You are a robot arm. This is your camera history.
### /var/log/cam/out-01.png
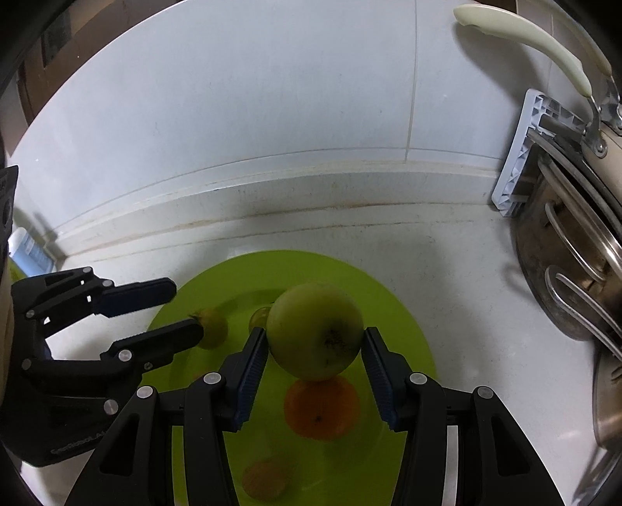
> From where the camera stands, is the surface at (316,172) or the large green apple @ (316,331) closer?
The large green apple @ (316,331).
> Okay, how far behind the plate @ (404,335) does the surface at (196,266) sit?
7.6cm.
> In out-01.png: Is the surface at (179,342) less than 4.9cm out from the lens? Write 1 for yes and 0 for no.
0
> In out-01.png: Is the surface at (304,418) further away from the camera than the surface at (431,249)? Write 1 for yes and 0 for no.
0
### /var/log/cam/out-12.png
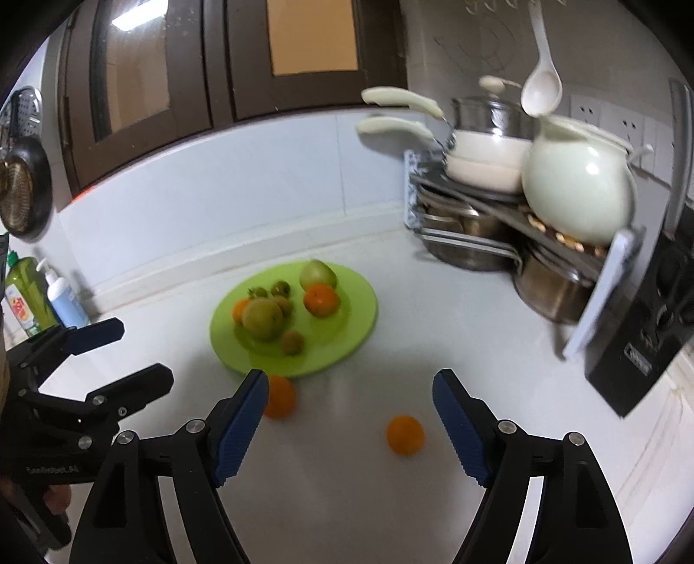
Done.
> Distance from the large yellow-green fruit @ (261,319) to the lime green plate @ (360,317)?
11.6cm.
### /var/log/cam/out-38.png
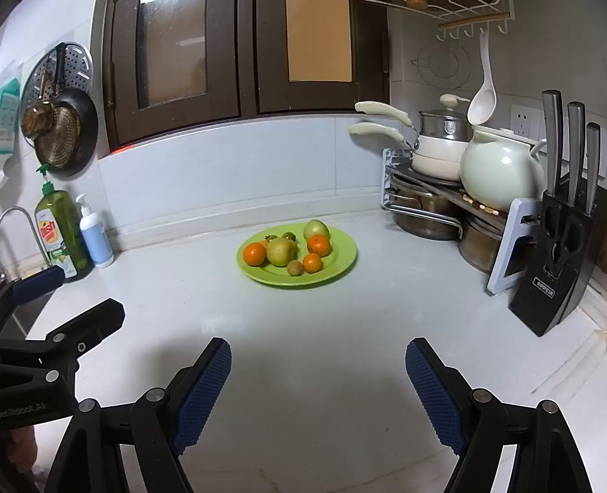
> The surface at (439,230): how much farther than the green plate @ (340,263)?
6.9cm.
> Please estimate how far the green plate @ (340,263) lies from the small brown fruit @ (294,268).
8.0cm.
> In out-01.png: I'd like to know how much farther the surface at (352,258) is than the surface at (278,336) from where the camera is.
11.1cm.
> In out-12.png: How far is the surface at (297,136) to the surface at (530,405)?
50.1cm.
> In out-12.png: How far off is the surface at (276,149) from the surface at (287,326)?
29.5cm.
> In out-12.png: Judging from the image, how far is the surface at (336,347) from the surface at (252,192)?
31.2cm.
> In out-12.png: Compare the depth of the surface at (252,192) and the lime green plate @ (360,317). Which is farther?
The surface at (252,192).
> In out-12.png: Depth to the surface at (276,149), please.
38.7cm.
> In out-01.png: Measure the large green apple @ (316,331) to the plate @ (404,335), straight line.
7.8cm.
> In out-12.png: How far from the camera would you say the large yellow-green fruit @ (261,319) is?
28.9cm.
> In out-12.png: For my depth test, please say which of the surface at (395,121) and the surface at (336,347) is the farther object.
The surface at (395,121).
